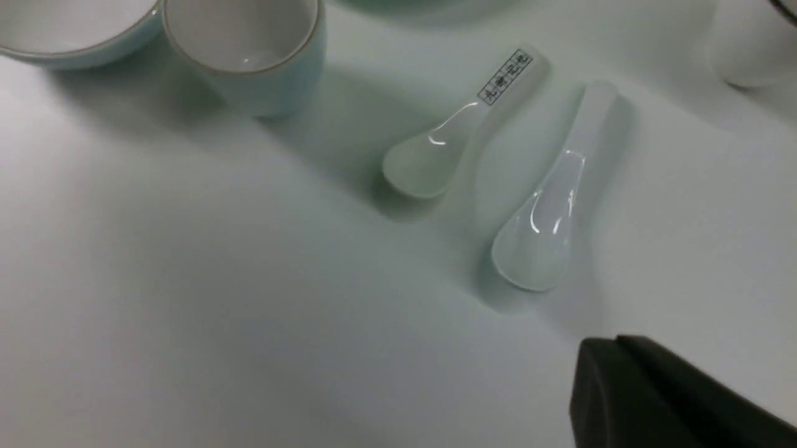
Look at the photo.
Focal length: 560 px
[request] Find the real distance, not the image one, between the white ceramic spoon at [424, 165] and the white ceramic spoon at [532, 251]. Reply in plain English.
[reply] approx 77 mm
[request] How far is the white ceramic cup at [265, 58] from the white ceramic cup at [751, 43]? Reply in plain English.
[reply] Roughly 269 mm.
